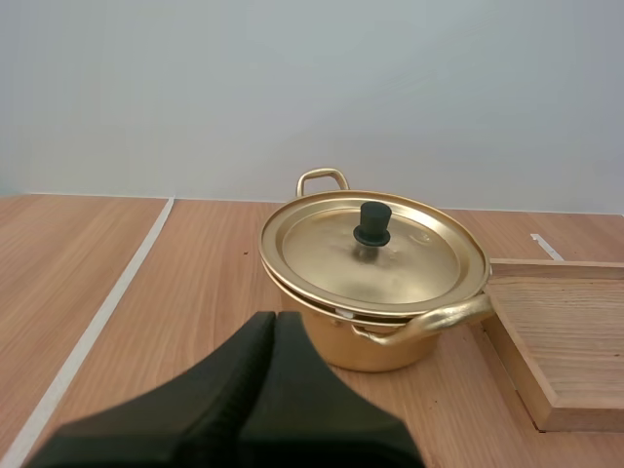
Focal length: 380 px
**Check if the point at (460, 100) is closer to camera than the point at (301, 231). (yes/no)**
no

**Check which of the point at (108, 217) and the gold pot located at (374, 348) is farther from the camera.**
the point at (108, 217)

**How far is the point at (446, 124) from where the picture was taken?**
44.8 centimetres

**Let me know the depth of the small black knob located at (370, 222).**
27.4 centimetres

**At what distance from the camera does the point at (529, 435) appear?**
24.0 centimetres

